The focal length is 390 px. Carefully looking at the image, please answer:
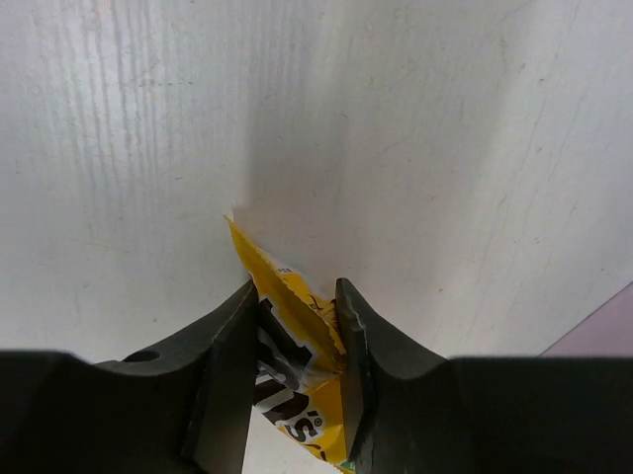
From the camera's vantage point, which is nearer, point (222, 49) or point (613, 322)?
point (222, 49)

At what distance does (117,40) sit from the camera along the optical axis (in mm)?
110

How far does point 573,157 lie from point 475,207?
0.04m

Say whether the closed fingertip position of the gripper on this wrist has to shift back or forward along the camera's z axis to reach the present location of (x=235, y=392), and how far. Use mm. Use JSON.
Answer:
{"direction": "back", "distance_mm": 60}

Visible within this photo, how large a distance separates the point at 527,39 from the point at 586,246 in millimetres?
93

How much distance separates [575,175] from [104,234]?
0.18 metres

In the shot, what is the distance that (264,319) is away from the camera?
125 millimetres

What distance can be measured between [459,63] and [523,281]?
0.327 ft

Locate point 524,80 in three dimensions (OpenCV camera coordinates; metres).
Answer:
(0.071, -0.055, 0.130)

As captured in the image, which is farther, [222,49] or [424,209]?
[424,209]

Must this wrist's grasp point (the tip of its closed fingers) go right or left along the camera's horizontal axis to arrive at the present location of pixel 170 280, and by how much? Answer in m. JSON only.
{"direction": "left", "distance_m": 0.049}

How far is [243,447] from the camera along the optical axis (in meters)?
0.10

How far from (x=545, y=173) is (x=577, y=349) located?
9.9 centimetres

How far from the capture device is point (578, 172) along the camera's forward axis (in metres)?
0.15

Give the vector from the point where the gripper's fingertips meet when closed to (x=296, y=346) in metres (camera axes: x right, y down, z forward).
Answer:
(0.000, 0.015, -0.030)

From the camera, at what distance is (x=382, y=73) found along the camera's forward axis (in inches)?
4.85

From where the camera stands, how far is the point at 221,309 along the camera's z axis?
106 millimetres

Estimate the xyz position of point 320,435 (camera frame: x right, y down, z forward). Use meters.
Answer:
(0.001, 0.064, 0.127)

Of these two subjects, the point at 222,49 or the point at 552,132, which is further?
the point at 552,132

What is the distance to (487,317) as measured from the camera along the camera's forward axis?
17.8 cm

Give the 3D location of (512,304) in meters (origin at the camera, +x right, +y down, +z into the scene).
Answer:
(0.090, 0.028, 0.176)

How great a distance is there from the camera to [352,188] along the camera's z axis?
140mm

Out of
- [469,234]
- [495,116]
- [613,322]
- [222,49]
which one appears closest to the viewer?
[222,49]

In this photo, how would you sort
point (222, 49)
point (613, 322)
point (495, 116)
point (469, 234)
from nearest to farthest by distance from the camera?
point (222, 49) < point (495, 116) < point (469, 234) < point (613, 322)

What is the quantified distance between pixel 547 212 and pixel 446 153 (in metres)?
0.05

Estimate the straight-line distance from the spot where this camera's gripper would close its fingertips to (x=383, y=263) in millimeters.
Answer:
35

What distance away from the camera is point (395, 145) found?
13.5 cm
